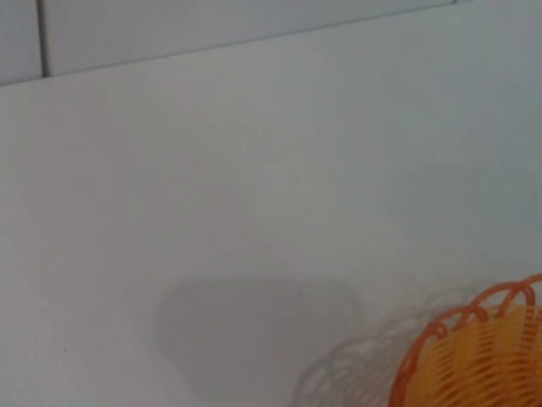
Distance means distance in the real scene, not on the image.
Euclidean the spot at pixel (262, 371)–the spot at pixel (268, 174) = 13.1cm
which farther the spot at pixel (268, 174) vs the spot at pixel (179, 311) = the spot at pixel (268, 174)
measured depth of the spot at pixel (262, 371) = 25.1cm
